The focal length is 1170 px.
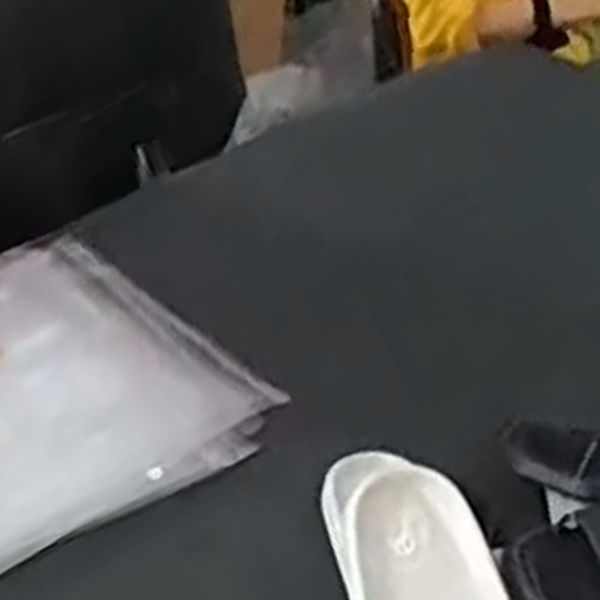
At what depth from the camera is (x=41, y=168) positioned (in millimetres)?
1490

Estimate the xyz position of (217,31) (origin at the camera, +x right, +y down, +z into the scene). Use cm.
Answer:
(-11.6, -36.7, 164.8)

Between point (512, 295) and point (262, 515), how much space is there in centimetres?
81.0

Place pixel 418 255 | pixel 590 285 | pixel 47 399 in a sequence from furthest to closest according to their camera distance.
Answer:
1. pixel 418 255
2. pixel 590 285
3. pixel 47 399

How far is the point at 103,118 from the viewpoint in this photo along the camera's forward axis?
154.8 cm

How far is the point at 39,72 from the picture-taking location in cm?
144.9

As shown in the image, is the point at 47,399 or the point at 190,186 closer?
the point at 47,399

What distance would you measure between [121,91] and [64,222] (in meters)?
0.187

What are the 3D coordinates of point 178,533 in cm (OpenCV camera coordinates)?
(-8.7, 16.8, 83.0)

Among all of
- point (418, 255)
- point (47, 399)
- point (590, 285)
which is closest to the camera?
point (47, 399)

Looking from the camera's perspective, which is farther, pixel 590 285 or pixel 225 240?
pixel 225 240

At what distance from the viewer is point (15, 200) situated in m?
1.479

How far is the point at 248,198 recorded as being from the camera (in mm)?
1741

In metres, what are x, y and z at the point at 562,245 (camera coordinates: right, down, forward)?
(0.327, -0.066, 1.532)

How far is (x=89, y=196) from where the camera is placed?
1.541 metres

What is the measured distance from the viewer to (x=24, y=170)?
4.827ft

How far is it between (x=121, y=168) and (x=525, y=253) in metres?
0.543

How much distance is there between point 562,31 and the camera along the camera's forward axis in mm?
1858

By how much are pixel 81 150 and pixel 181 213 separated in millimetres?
201

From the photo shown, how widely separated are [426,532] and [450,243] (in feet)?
3.009

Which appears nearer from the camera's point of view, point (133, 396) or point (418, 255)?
point (133, 396)

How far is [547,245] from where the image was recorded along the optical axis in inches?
60.84

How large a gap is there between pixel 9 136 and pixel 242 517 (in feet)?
2.517
